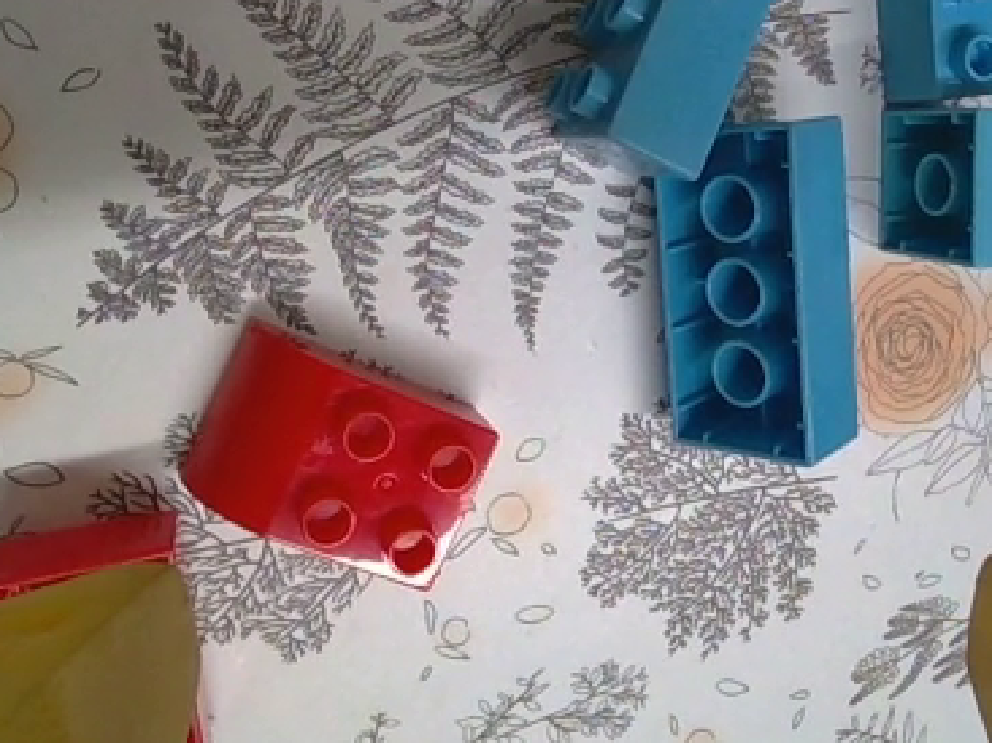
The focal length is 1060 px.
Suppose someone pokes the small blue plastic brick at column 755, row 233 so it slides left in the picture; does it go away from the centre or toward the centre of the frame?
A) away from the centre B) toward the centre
B)
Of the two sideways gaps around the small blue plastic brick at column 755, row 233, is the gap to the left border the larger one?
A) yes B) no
A)
